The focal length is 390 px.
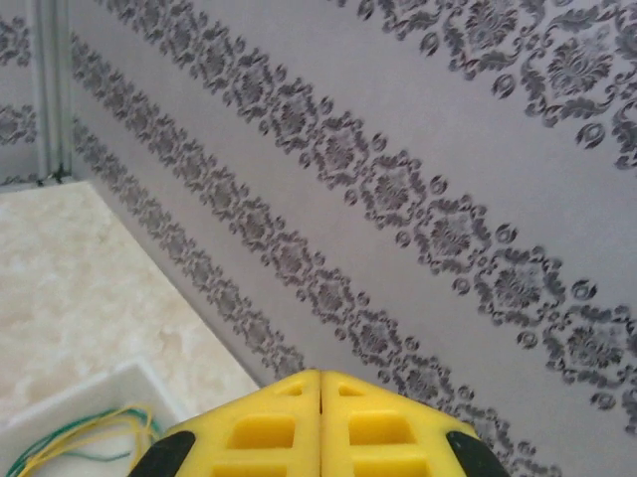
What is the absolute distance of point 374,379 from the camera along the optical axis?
0.395 m

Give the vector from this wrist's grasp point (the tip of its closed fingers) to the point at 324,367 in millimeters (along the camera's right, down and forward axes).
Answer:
(6, 104, 343)

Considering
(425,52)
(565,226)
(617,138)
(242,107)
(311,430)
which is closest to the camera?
(311,430)

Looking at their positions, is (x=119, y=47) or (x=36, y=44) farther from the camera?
(x=36, y=44)

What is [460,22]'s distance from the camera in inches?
10.05

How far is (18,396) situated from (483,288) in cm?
47.8

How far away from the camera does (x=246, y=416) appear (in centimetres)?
7.0

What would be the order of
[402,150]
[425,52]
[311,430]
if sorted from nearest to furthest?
[311,430] < [425,52] < [402,150]

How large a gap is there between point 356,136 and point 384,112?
3.2 centimetres

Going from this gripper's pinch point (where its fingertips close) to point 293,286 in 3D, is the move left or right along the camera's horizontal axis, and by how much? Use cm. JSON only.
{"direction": "left", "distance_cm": 2.9}

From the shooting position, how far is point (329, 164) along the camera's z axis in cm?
35.5

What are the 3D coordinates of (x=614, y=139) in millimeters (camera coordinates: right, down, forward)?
(170, -59, 223)

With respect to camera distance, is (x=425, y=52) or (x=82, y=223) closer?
(x=425, y=52)

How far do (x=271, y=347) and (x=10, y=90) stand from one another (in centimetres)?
56.4

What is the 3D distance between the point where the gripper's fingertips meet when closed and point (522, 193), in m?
0.227

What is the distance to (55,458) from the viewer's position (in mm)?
377

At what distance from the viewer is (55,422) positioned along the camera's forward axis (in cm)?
36.9

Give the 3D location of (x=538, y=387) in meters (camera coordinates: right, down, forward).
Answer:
(0.165, 0.109, 0.291)

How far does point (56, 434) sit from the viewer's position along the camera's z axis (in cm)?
37.7

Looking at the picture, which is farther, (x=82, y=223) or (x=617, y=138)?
(x=82, y=223)

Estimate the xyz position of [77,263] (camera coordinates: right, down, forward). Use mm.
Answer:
(-349, 31, 560)

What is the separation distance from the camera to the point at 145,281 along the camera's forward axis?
1.903ft

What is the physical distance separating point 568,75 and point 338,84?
0.166 m

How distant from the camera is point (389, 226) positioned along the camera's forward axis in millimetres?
334

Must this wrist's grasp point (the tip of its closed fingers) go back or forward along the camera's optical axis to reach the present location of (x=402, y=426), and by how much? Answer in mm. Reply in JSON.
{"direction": "back", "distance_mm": 23}

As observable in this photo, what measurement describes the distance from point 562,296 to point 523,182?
8.3cm

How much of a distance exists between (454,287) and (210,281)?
1.113 ft
